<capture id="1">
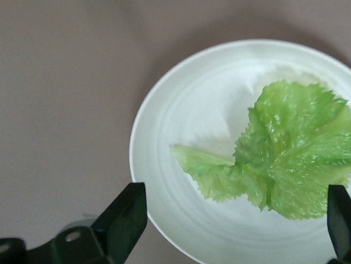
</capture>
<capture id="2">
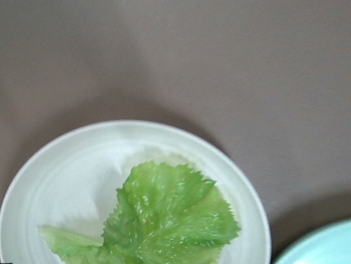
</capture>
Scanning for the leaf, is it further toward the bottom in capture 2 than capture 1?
yes
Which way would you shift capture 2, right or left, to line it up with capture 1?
right
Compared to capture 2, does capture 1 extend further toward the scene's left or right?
left
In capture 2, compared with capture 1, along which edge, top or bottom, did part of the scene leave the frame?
bottom
